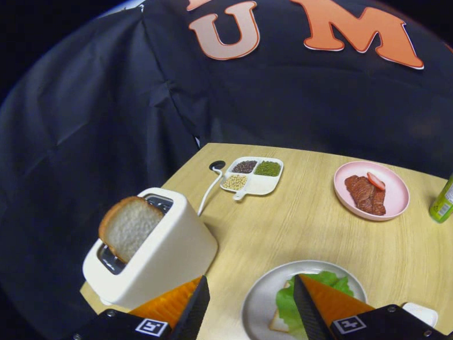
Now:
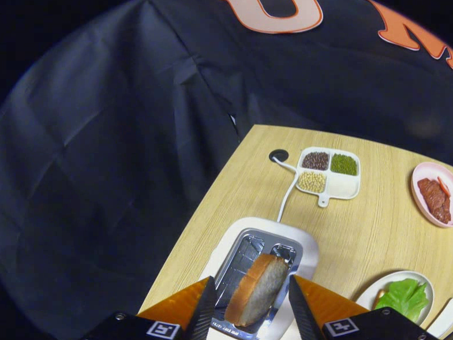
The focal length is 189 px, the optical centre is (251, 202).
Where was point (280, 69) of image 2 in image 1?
[233, 94]
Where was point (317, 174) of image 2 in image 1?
[242, 176]
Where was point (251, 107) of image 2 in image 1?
[214, 129]
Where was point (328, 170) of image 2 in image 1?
[251, 173]
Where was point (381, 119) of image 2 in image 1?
[319, 131]
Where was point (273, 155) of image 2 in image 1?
[212, 165]
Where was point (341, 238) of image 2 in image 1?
[251, 227]
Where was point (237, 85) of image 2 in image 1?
[201, 109]
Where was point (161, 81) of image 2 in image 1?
[140, 102]
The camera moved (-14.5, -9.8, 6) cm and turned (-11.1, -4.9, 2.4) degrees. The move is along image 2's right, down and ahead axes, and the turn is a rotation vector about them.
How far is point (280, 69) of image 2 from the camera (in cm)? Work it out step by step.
In image 1: (233, 94)
Lens distortion: too large to triangulate
Depth by eye ≈ 49.0 cm
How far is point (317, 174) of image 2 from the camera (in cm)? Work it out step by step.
In image 1: (242, 176)
Lens distortion: too large to triangulate
Depth by eye ≈ 42.3 cm
